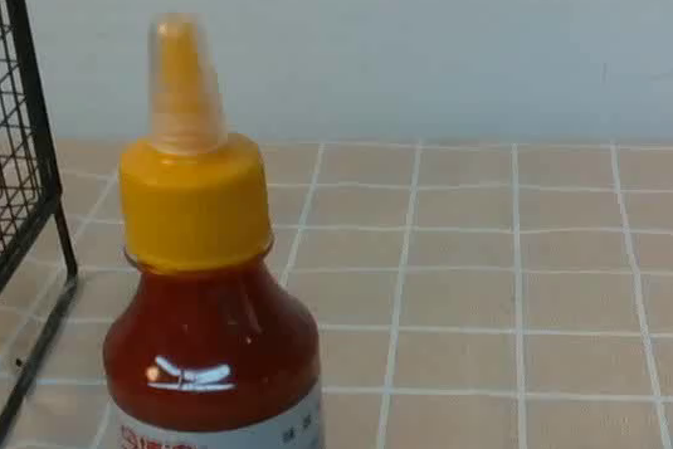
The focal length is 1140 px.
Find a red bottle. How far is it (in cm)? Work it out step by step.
Location: (222, 439)
Edge pixels: (103, 356), (320, 343)
Size in pixels = √((320 − 103)² + (356 − 343)²) = 217 px
True size ≈ 5.2 cm
Distance = focal length × true size / size in pixels = 1140 × 5.2 / 217 = 27.3 cm
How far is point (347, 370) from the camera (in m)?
0.445
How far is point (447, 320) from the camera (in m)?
0.471
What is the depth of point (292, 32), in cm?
59.1
